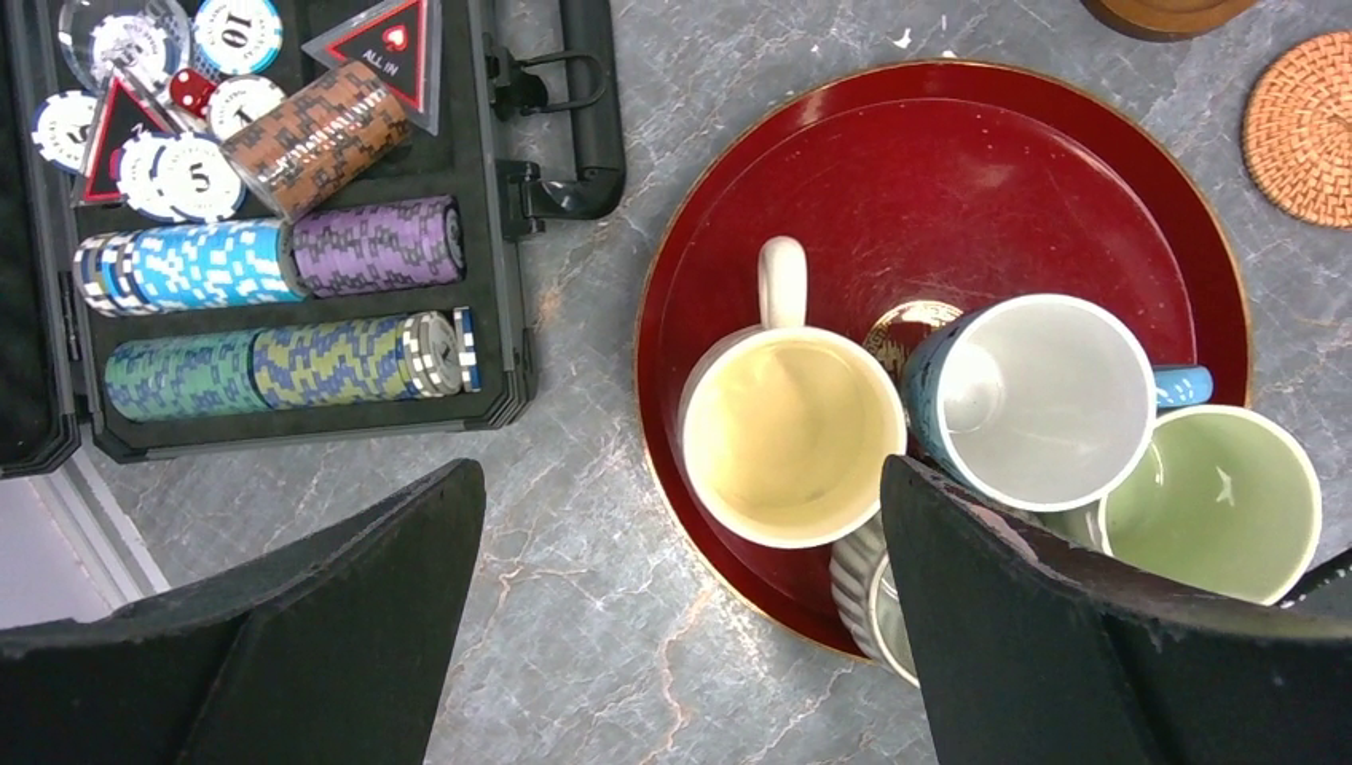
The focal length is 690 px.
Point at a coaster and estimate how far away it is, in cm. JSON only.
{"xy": [1298, 120], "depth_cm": 34.8}
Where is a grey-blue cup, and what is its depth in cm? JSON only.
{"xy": [1035, 391], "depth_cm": 30.9}
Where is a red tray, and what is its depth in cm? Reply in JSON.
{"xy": [970, 190], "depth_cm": 35.7}
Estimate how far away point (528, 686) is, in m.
0.378
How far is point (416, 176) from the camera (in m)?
0.319
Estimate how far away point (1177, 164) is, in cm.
32.9
